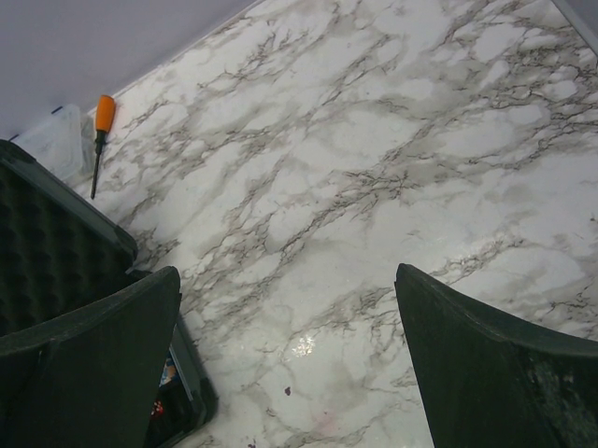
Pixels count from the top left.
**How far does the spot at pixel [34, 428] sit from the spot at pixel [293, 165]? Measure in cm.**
Approx. 44.3 centimetres

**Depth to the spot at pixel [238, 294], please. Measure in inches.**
Approx. 18.9 inches

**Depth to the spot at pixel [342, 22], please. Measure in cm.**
Approx. 51.9 centimetres

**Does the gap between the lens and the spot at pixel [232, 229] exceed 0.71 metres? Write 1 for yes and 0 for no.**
0

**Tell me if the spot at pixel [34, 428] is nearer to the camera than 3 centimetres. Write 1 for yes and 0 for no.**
0

